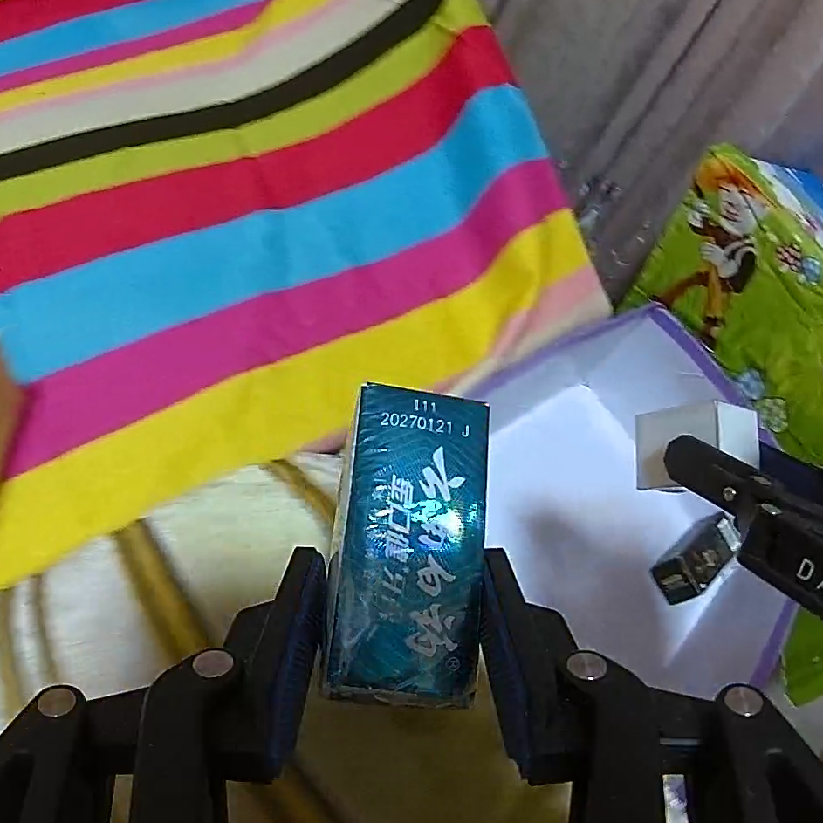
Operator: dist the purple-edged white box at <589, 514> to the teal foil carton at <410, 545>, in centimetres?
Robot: Approximately 33.5 centimetres
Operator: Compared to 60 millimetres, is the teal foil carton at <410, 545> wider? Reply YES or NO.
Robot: NO
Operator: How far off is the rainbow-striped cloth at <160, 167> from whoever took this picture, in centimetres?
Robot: Approximately 30.1 centimetres
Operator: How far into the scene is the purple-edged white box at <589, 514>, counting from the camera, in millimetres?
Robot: Approximately 399 millimetres
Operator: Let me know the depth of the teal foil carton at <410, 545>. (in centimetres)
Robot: Approximately 10.4 centimetres
